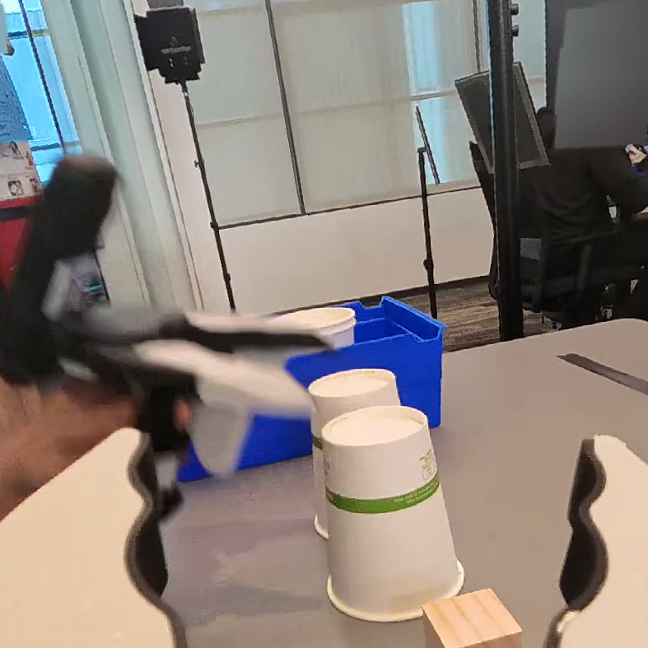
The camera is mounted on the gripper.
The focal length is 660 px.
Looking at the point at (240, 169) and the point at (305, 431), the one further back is the point at (240, 169).
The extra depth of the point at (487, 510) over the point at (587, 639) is 41 cm.
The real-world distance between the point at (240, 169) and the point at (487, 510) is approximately 512 cm.
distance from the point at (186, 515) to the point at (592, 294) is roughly 252 cm
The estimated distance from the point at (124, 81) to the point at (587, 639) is 518 cm.
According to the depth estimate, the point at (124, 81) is 487 cm from the camera.
